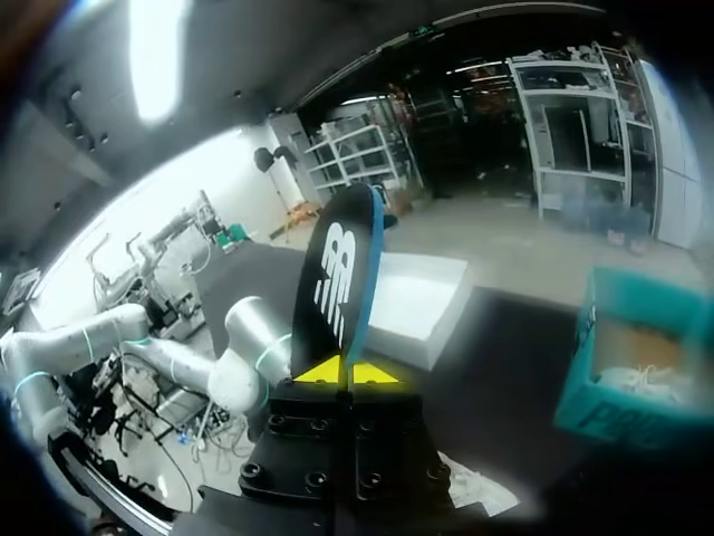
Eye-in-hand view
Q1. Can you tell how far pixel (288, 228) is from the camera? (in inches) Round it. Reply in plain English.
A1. Looking through the camera, pixel (288, 228) is about 192 in away.

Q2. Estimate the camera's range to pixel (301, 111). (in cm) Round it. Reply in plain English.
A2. The estimated depth of pixel (301, 111) from the camera is 448 cm.

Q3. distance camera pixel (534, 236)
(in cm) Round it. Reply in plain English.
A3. The camera is separated from pixel (534, 236) by 180 cm.

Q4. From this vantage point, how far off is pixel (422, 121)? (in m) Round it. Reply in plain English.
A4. Pixel (422, 121) appears at a camera distance of 3.54 m.

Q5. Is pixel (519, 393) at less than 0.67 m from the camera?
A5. yes

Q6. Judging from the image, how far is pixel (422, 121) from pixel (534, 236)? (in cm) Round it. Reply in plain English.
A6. The distance from pixel (422, 121) to pixel (534, 236) is 301 cm.

